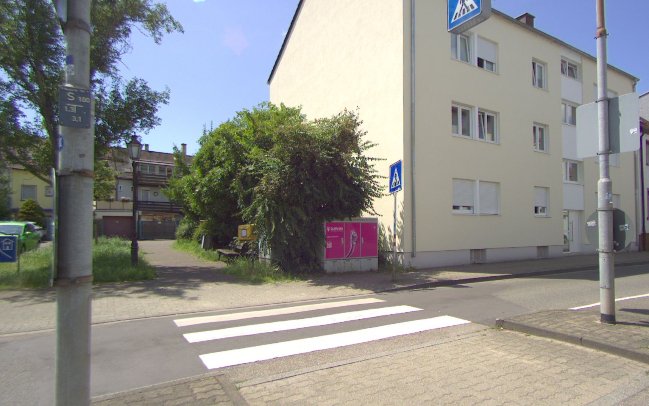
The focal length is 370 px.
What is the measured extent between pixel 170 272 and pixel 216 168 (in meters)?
4.96

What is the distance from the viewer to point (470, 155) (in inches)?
564

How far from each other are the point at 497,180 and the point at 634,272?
17.6 ft

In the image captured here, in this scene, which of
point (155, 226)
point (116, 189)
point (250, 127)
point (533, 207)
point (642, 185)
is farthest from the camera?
point (116, 189)

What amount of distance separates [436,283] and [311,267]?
3.52 m

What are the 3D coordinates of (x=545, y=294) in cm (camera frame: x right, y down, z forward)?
(468, 186, 784)

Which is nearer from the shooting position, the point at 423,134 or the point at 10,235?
the point at 10,235

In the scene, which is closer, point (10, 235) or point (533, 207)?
point (10, 235)

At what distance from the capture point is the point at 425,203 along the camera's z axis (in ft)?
42.6

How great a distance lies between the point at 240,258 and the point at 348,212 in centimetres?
363

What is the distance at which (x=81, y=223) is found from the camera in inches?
78.9

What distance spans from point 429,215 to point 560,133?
32.3 ft

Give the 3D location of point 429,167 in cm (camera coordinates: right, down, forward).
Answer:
(369, -120, 1316)

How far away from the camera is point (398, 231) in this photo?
491 inches

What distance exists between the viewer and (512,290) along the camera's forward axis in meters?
8.28

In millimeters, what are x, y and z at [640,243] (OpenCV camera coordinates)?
(18602, 2284, 21891)

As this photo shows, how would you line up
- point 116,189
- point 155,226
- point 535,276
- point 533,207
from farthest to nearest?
point 116,189 → point 155,226 → point 533,207 → point 535,276

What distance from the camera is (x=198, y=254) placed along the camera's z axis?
51.4 ft

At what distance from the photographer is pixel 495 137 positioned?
15328 millimetres

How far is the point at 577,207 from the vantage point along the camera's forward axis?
745 inches

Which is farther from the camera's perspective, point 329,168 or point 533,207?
point 533,207

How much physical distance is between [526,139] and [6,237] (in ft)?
61.1

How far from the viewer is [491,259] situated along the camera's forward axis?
14580mm
